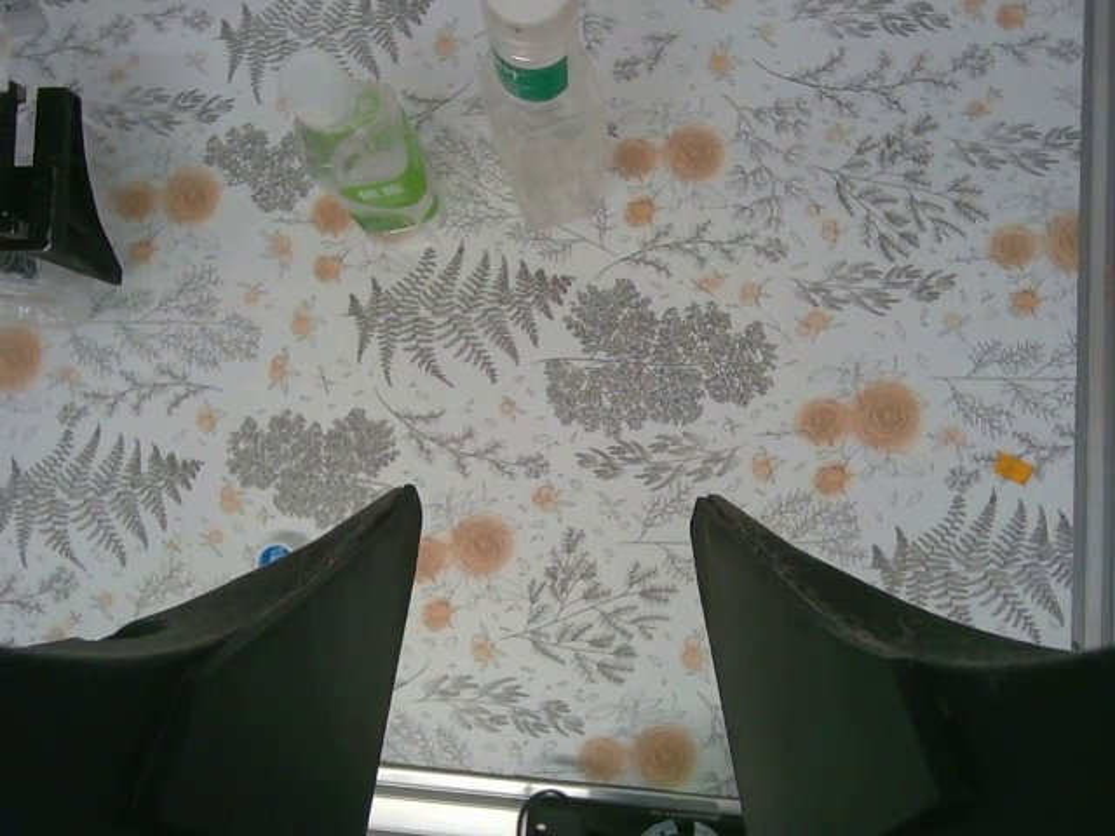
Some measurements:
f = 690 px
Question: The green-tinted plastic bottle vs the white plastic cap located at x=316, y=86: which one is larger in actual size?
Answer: The green-tinted plastic bottle

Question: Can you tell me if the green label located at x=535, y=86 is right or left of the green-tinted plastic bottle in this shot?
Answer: Right

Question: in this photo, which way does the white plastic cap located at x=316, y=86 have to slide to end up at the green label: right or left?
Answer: Right

